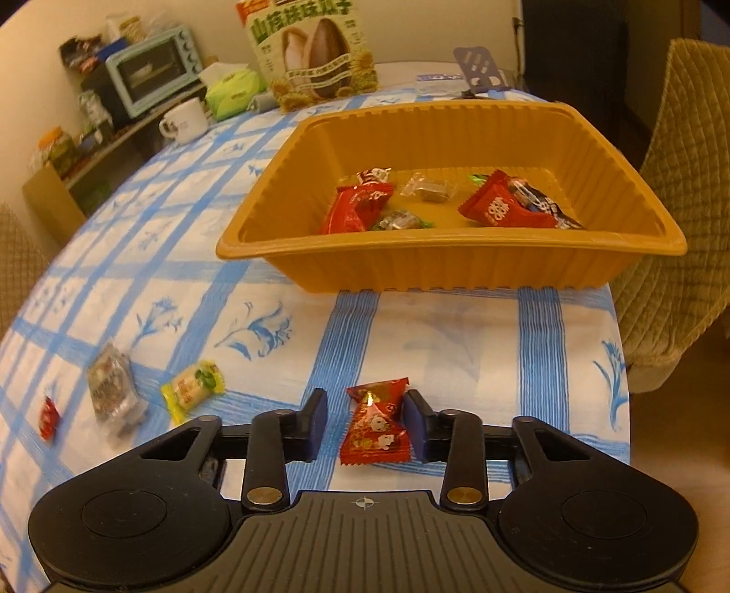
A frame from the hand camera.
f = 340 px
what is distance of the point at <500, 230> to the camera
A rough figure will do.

Roughly 15 cm.

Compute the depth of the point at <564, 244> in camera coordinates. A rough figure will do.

It's 14 cm away.

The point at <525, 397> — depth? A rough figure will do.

17 cm or so.

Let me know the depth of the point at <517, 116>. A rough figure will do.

That's 26 cm.

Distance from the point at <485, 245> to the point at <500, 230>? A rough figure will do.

Around 1 cm, point to point.

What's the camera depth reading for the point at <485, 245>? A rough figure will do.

Approximately 15 cm.

